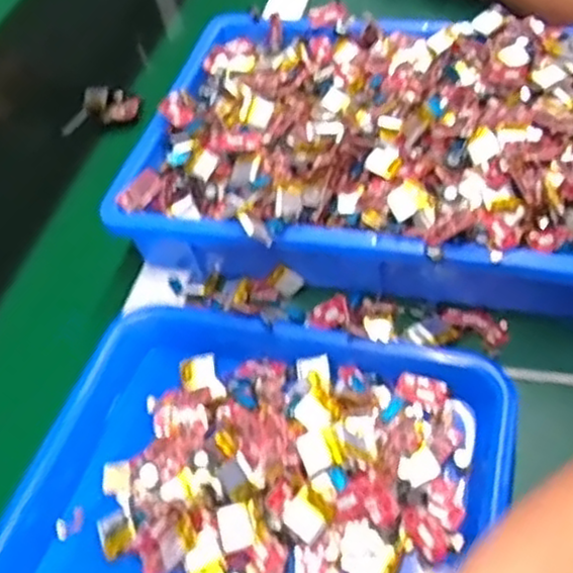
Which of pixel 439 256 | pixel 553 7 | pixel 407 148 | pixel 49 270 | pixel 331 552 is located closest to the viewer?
pixel 331 552

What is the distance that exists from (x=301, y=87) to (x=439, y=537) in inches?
13.28

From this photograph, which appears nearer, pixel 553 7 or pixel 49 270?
pixel 49 270

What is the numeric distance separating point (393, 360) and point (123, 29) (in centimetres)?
110.4

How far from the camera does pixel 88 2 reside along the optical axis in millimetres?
1281

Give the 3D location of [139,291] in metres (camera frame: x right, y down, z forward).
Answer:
(-0.102, 0.003, 0.512)

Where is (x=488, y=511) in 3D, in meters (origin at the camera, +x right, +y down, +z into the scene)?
(0.103, 0.115, 0.372)

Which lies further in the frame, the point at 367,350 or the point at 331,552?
the point at 367,350

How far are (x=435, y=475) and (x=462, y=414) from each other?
0.120 feet

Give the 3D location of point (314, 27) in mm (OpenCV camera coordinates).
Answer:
(23, -211, 579)

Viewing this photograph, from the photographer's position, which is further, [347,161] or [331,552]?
[347,161]

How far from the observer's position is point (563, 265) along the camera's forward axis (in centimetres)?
39.8

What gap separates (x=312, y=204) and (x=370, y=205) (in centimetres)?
3.9

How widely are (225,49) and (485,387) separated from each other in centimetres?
34.1

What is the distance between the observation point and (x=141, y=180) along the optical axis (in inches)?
18.78

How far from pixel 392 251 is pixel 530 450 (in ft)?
0.570

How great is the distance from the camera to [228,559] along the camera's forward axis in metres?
0.373

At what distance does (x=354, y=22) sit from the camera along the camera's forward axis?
1.851ft

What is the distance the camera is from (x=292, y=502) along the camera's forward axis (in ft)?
1.207

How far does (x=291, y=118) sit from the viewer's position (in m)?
0.491

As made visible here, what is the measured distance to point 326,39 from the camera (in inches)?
21.82

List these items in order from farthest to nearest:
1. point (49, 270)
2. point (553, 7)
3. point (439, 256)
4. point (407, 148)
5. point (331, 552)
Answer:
point (553, 7) → point (49, 270) → point (407, 148) → point (439, 256) → point (331, 552)

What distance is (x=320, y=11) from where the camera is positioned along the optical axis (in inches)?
22.53
